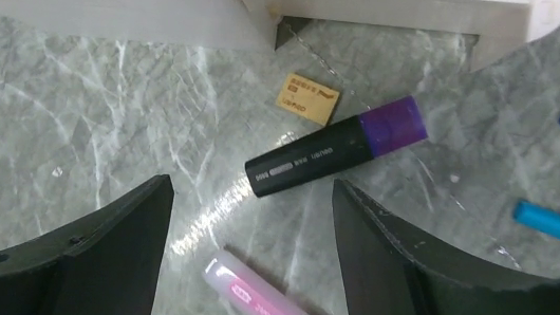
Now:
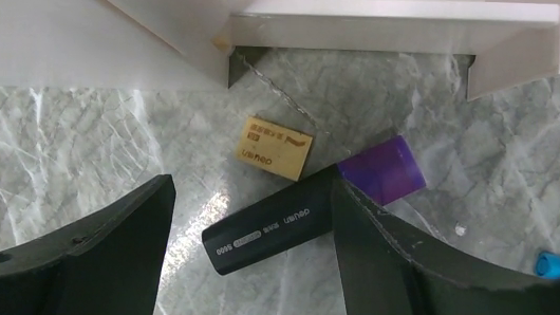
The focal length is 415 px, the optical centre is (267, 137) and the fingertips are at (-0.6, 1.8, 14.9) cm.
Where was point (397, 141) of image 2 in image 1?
[408, 100]
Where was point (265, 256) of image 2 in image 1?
[293, 185]
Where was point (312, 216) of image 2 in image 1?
[334, 155]
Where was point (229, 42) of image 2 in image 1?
[279, 12]
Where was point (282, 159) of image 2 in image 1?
[314, 108]
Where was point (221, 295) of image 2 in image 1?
[255, 215]
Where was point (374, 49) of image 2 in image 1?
[396, 24]
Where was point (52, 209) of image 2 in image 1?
[126, 138]
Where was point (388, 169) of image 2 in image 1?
[398, 123]
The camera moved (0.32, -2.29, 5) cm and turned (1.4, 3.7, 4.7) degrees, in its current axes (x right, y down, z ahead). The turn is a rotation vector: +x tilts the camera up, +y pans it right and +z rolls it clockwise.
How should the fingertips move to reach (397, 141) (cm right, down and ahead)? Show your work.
Match in image 1: (408, 100)
Lens distortion: small
Corrected for the turn = (408, 100) rotated by (-1.4, -3.7, -4.7) degrees = (375, 101)
Parallax in y = 101 - 141 = -40 px
Pixels from centre = 101 - 137 = -36 px
Depth = (focal length * move down - pixels from centre * move ahead) / parallax = (415 * (-2.29) - (-36) * 5) / (-40) = (-950.35 - (-180)) / (-40) = -770.35 / (-40) = 19.3 cm
Right of the camera = (x - centre x) * depth / focal length = (397 - 267) * 19.3 / 415 = 6.0 cm
Down from the camera = (y - centre y) * depth / focal length = (141 - 137) * 19.3 / 415 = 0.2 cm
From the fingertips = (right, down, depth) - fingertips = (6.0, 0.2, 19.3) - (-0.6, 1.8, 14.9) = (6.6, -1.6, 4.4) cm
Between the fingers? no
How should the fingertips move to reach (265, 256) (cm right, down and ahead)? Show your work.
Match in image 1: (293, 185)
Lens distortion: small
Corrected for the turn = (293, 185) rotated by (-1.4, -3.7, -4.7) degrees = (270, 194)
Parallax in y = 194 - 256 = -62 px
Pixels from centre = 194 - 137 = 57 px
Depth = (focal length * move down - pixels from centre * move ahead) / parallax = (415 * (-2.29) - 57 * 5) / (-62) = (-950.35 - 285) / (-62) = -1235.35 / (-62) = 19.9 cm
Right of the camera = (x - centre x) * depth / focal length = (265 - 267) * 19.9 / 415 = -0.1 cm
Down from the camera = (y - centre y) * depth / focal length = (256 - 137) * 19.9 / 415 = 5.7 cm
From the fingertips = (right, down, depth) - fingertips = (-0.1, 5.7, 19.9) - (-0.6, 1.8, 14.9) = (0.5, 3.9, 5.0) cm
Between the fingers? no
